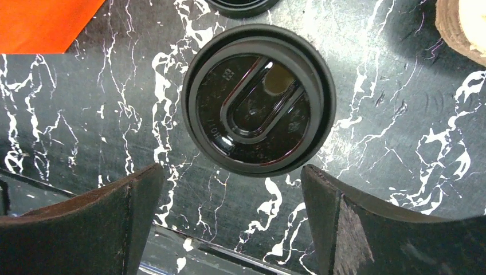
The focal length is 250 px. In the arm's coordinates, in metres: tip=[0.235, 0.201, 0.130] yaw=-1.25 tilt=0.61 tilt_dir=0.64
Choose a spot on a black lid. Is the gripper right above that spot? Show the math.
Black lid: at (258, 97)
Where the gripper would land: (230, 169)
Offset right in the image ≈ 0.017 m
Offset up in the image ≈ 0.044 m
Image right, in the arm's axes = (cos(yaw), sin(yaw)) = (cos(-1.25), sin(-1.25)) = (0.315, -0.949)
Image up, in the arm's axes = (-sin(yaw), cos(yaw)) = (0.949, 0.315)
Move = offset right · image right + offset up · image up = 0.017 · (0.315, -0.949) + 0.044 · (0.949, 0.315) = (0.047, -0.002) m
Goal = tip + move = (0.235, 0.201) + (0.047, -0.002) = (0.282, 0.199) m
Distance to move = √(0.047² + (-0.002)²) = 0.047 m
Lined up (within 0.02 m)? 0.047 ≥ 0.02, so no
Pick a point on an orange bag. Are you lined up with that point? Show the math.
Orange bag: at (43, 24)
Where the gripper would land: (230, 169)
Offset right in the image ≈ -0.184 m
Offset up in the image ≈ 0.094 m
Image right, in the arm's axes = (cos(yaw), sin(yaw)) = (cos(-1.25), sin(-1.25)) = (0.315, -0.949)
Image up, in the arm's axes = (-sin(yaw), cos(yaw)) = (0.949, 0.315)
Move = offset right · image right + offset up · image up = -0.184 · (0.315, -0.949) + 0.094 · (0.949, 0.315) = (0.031, 0.204) m
Goal = tip + move = (0.235, 0.201) + (0.031, 0.204) = (0.266, 0.405) m
Distance to move = √(0.031² + 0.204²) = 0.206 m
Lined up (within 0.02 m)? 0.206 ≥ 0.02, so no
